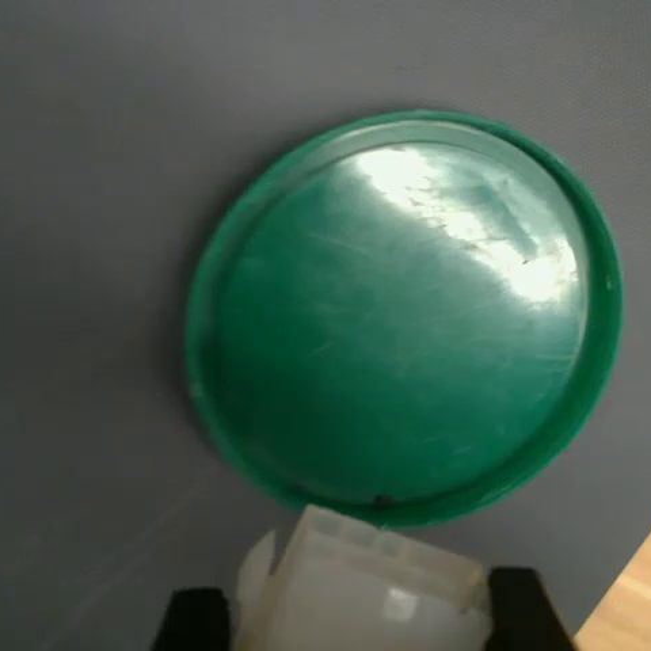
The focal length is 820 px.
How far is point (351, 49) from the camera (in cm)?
15.9
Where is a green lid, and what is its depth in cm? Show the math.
Pixel: (407, 305)
Endpoints: (187, 318), (620, 318)
Apparent size = 620 - 187 = 433 px
True size ≈ 8.9 cm
Distance = focal length · true size / apparent size = 820 · 8.9 / 433 = 16.9 cm
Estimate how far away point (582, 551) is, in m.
0.199
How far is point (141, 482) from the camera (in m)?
0.180
